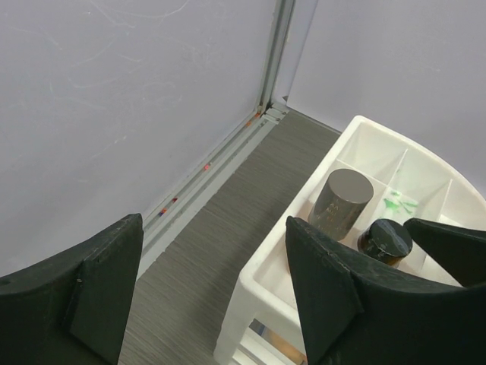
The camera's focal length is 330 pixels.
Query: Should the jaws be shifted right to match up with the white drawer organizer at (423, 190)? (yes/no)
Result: Yes
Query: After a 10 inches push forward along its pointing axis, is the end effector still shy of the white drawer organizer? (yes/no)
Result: No
